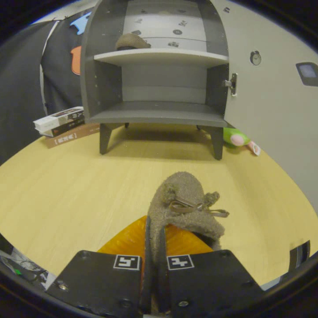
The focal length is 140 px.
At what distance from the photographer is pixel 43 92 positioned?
0.680m

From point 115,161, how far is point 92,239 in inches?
9.79

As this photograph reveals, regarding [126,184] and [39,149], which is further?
[39,149]

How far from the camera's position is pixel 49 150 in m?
0.443

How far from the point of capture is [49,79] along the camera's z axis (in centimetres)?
61.6

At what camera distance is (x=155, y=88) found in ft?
1.589

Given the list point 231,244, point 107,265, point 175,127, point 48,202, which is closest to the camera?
point 107,265

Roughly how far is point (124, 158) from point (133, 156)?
0.025 metres

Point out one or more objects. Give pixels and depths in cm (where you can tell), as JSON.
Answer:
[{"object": "open shoe cabinet", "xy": [158, 83], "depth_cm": 47.1}, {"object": "fuzzy shoe", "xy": [185, 205]}]

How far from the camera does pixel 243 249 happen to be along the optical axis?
171 mm

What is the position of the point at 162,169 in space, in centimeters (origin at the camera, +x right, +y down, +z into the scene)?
(1.1, 2.9, 36.3)

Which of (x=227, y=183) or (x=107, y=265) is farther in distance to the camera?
(x=227, y=183)

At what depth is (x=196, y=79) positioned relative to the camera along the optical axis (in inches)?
17.55

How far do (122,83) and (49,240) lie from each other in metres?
0.589

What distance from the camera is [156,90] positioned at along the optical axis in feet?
1.608

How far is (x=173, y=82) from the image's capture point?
464 mm

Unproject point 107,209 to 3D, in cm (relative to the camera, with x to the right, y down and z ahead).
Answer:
(-9.8, 11.2, 25.0)

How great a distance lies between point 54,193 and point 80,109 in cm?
43.1
